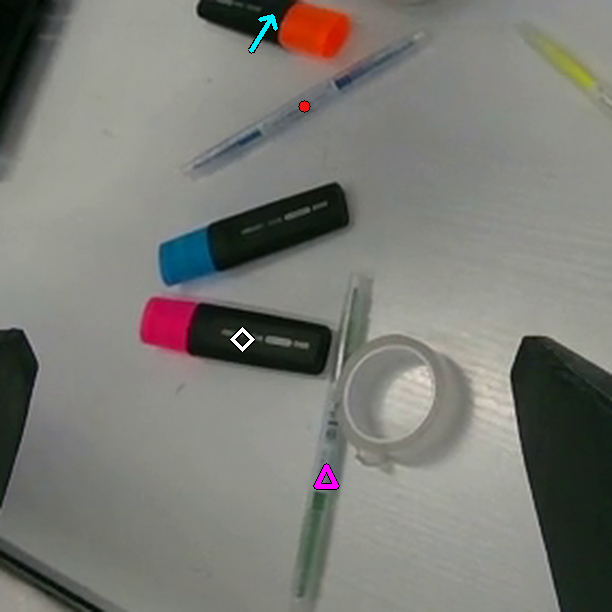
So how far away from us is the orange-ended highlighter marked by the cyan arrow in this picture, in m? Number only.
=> 0.462
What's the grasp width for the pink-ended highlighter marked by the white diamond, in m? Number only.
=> 0.027
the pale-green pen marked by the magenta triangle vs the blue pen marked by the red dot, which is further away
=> blue pen
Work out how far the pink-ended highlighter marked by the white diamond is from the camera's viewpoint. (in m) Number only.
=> 0.406
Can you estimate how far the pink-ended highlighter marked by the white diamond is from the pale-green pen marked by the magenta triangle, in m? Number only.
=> 0.076
